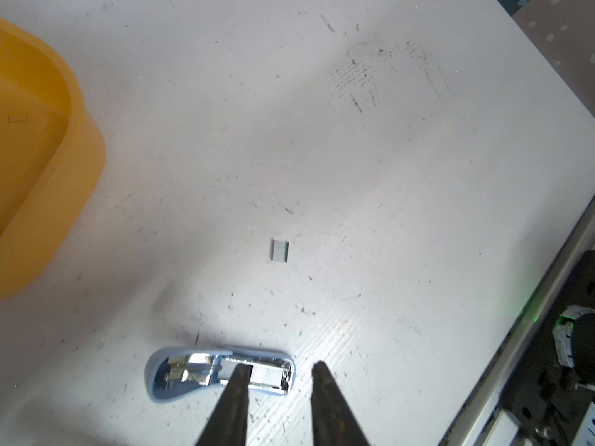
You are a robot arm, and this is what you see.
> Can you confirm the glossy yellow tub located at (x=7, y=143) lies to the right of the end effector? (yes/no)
No
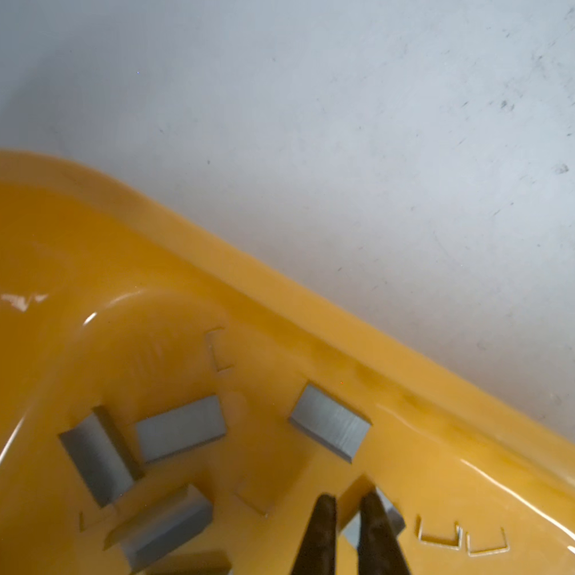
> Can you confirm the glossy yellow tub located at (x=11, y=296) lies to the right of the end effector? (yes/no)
No
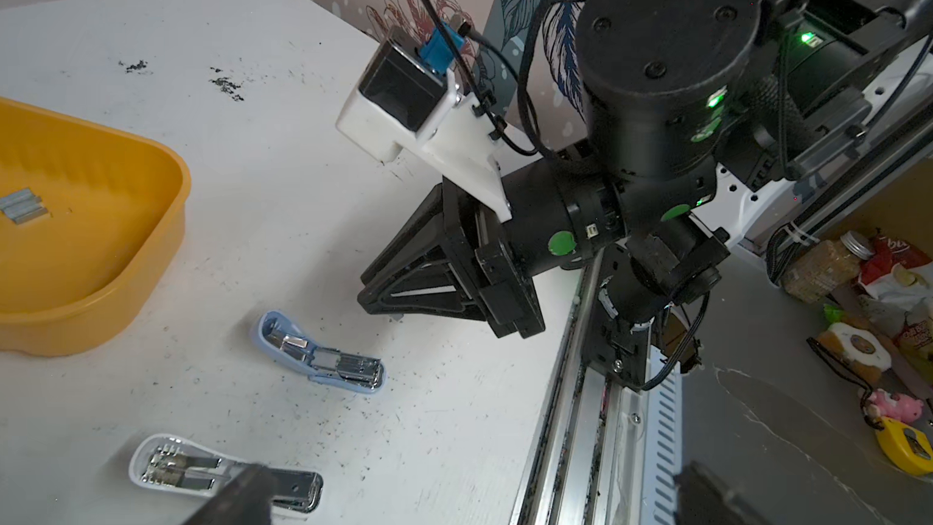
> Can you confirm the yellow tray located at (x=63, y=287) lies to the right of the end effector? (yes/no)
No
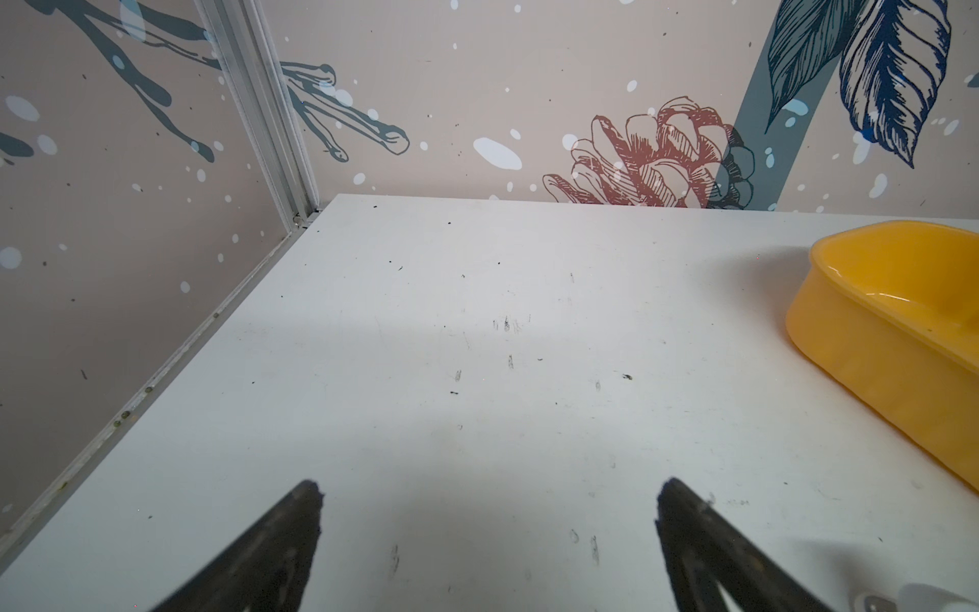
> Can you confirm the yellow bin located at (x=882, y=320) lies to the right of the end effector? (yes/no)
Yes
